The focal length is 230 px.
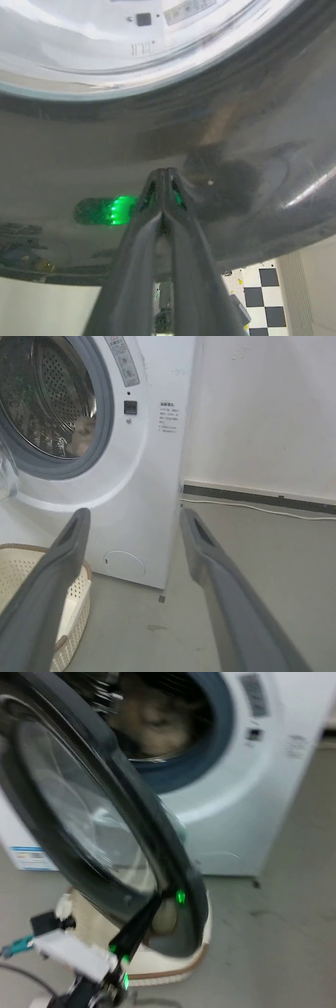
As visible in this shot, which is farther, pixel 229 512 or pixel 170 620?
pixel 229 512

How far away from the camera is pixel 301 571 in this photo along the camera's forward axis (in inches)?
30.00

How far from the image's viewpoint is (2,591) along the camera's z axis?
0.548 m

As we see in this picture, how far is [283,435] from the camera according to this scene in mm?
878

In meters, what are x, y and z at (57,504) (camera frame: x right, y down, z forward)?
(-0.269, 0.003, 0.527)

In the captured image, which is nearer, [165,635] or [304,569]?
[165,635]

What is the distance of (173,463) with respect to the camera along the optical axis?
16.02 inches

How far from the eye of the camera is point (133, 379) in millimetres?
356

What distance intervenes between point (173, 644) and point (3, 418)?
67.5 cm

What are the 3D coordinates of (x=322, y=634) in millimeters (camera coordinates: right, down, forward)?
(374, 317, 601)

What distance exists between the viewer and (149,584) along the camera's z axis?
61.6 centimetres

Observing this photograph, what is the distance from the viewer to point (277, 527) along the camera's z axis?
932mm

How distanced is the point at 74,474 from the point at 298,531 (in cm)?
82.9

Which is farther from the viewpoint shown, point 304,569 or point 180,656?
point 304,569

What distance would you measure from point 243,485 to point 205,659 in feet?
2.227

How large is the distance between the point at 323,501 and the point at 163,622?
805 mm

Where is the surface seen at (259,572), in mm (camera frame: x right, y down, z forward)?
(274, 208, 743)

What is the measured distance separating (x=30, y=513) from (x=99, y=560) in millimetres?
219

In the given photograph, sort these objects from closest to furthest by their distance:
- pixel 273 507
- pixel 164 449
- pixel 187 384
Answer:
1. pixel 187 384
2. pixel 164 449
3. pixel 273 507

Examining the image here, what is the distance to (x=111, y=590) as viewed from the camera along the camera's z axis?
62.8cm

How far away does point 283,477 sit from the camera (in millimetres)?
964

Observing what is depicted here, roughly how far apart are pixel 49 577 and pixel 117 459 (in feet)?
1.291

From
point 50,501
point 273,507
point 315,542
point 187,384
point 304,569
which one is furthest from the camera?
point 273,507
